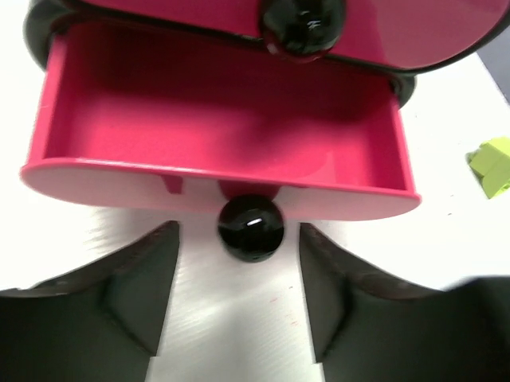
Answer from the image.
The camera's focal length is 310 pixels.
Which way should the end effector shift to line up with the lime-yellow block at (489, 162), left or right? right
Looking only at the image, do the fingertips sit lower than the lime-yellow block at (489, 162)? yes
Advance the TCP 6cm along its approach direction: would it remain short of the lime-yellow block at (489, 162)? yes
